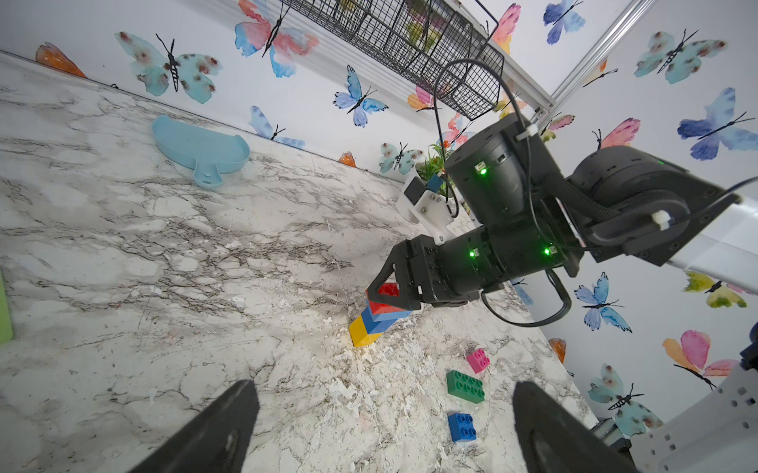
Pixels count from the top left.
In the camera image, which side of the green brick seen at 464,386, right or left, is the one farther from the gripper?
right
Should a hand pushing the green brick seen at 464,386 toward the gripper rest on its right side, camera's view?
yes
